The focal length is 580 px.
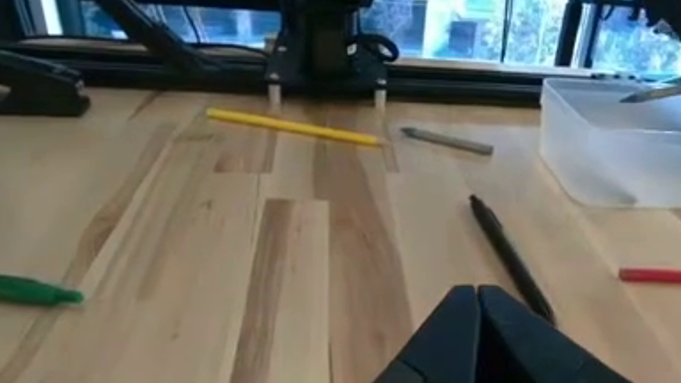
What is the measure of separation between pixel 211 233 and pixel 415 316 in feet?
0.475

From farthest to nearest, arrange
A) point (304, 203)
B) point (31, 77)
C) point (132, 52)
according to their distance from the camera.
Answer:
point (132, 52) > point (31, 77) > point (304, 203)

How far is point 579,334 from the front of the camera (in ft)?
0.968

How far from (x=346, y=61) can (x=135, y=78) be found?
0.208 m

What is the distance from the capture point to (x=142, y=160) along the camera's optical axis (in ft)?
1.528

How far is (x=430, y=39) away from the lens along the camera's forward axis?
3317 mm

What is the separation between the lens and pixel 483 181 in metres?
0.454

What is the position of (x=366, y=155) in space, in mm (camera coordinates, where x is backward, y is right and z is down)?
(-491, 23, -31)

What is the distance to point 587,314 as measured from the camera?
0.309 m

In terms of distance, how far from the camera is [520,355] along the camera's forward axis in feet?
0.237

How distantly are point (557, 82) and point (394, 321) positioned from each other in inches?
12.01

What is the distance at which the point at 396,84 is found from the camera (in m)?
0.619

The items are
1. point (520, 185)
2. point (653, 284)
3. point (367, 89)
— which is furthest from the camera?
point (367, 89)

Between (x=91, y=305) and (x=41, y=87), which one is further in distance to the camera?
(x=41, y=87)

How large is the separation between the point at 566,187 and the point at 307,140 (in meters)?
0.224

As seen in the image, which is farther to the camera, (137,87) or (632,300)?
(137,87)

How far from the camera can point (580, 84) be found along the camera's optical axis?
1.642 ft

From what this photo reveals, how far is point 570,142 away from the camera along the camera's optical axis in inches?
16.96

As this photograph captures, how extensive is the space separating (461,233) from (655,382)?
15.6 centimetres

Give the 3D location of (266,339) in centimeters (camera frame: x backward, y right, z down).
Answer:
(-29.1, -3.5, 7.3)

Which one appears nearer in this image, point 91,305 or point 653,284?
point 91,305

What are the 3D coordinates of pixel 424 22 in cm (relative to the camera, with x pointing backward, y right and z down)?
(-327.4, 48.7, -96.6)

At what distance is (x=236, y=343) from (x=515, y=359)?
23.3 centimetres
